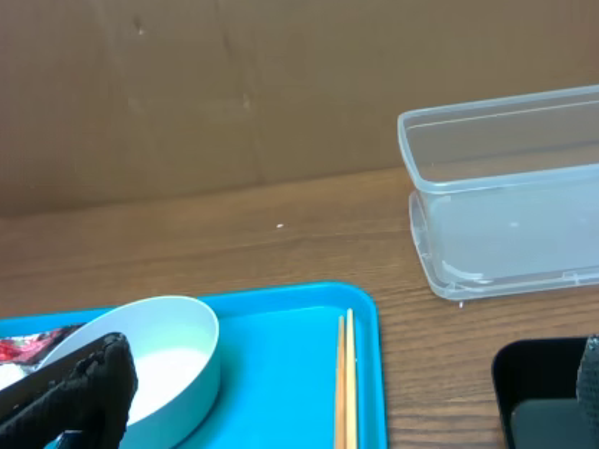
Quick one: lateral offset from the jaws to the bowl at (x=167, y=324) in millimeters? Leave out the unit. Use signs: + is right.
-144

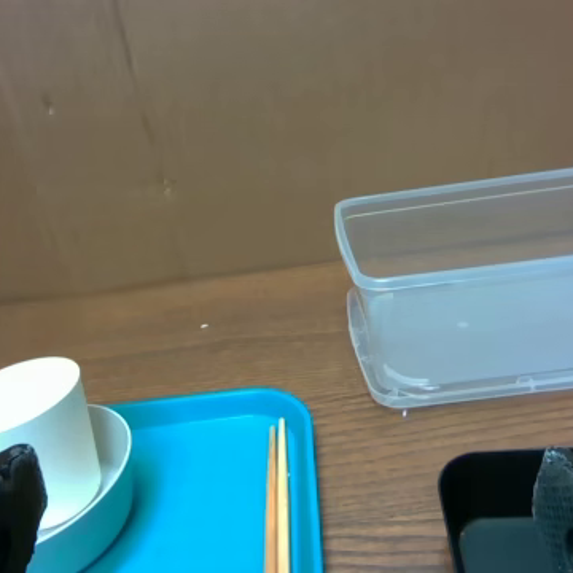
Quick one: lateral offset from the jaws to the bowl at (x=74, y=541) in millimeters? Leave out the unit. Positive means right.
-112

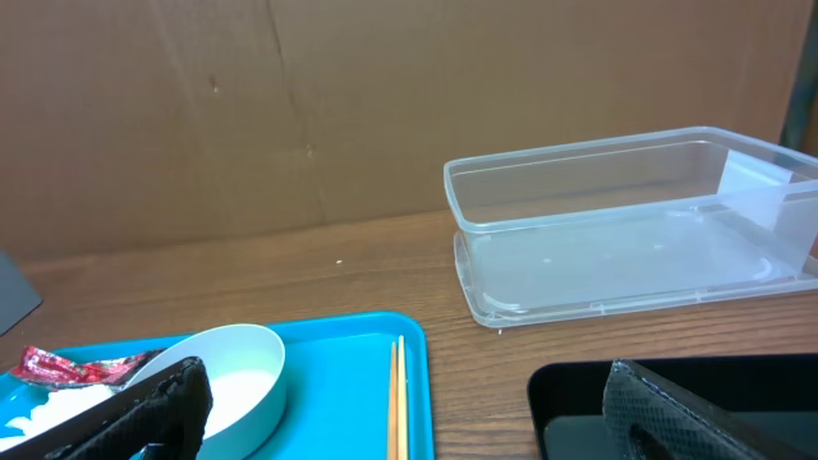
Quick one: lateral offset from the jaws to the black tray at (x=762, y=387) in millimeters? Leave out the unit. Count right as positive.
222

